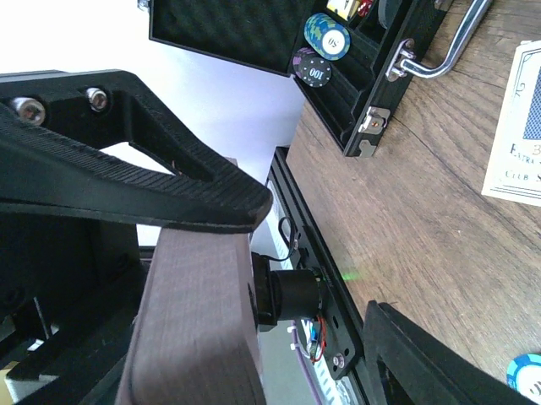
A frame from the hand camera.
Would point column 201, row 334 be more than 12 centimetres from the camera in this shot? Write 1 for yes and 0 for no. 0
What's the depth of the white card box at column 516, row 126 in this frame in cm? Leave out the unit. 19
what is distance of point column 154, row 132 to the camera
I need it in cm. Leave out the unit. 10
